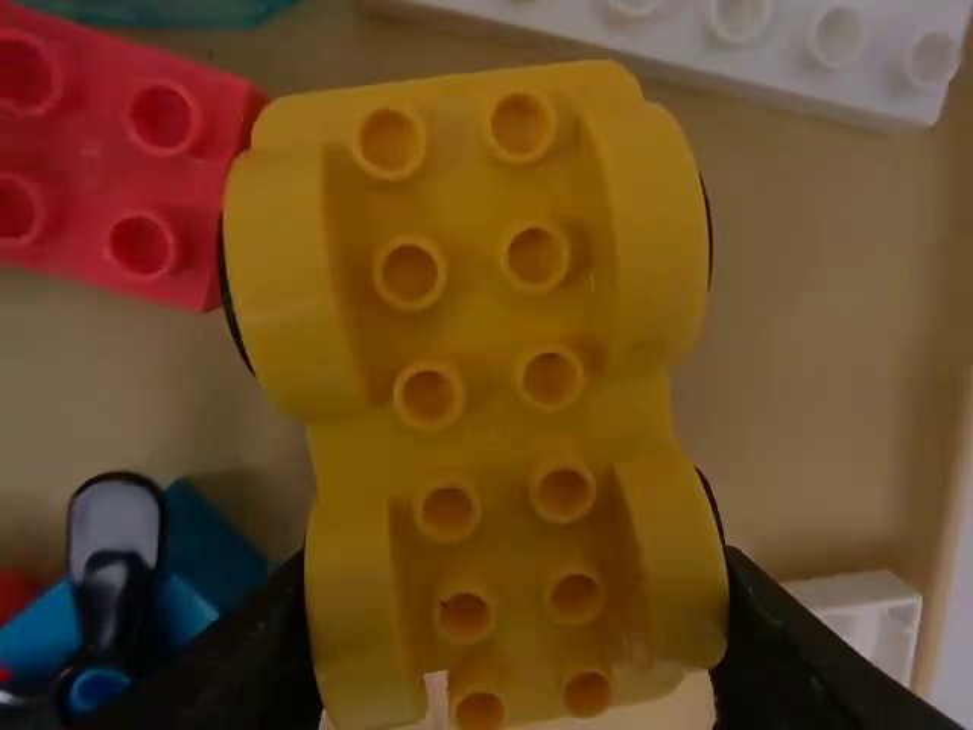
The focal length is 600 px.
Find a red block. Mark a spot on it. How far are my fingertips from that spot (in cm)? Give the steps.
Where the fingertips would meet: at (502, 586), depth ≈ 9.5 cm
Red block: at (183, 190), depth ≈ 7.7 cm
Ahead = object depth - fingertip depth = 7.7 - 9.5 = -1.8 cm
Right of the fingertips ≈ -4.2 cm
Down from the fingertips ≈ -5.8 cm
Distance = √(ahead² + right² + down²) = √((-1.8)² + (-4.2)² + (-5.8)²) = 7.4 cm
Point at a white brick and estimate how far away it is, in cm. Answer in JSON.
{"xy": [792, 60], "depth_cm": 9.3}
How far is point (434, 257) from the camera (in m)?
0.070
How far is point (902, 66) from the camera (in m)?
0.095
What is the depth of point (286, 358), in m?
0.066
